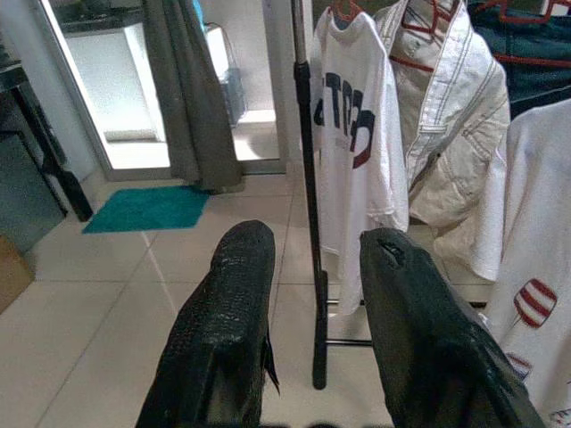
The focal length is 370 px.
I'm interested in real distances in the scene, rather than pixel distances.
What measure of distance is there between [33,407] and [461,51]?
47.90 inches

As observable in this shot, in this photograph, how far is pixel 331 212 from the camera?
74.5 cm

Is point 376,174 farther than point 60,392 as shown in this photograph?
No

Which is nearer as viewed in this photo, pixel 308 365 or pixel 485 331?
pixel 485 331

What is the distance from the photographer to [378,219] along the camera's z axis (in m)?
0.576

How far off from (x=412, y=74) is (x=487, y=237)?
31.8cm

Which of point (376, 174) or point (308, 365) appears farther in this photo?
point (308, 365)

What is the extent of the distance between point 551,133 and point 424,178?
296 mm

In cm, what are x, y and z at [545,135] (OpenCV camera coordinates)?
(26.7, -8.3, 37.6)

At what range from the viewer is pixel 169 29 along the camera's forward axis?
4.146ft

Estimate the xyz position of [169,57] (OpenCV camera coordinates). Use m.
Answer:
(-0.437, -0.569, 1.301)

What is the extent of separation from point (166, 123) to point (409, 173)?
1.139 meters

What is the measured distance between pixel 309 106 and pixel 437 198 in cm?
29.0

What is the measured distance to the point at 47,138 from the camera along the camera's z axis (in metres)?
1.390

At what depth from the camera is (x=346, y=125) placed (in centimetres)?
63.3

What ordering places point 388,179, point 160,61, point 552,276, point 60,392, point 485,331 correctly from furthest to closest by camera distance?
point 160,61 > point 60,392 > point 388,179 > point 552,276 > point 485,331

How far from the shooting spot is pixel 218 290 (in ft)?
0.219

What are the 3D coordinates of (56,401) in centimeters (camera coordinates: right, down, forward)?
(-59.5, 47.7, 92.0)

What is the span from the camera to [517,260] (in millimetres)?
423

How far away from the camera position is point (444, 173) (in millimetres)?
619

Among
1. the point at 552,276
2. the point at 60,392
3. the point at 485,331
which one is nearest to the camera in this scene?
the point at 485,331

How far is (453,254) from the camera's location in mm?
716
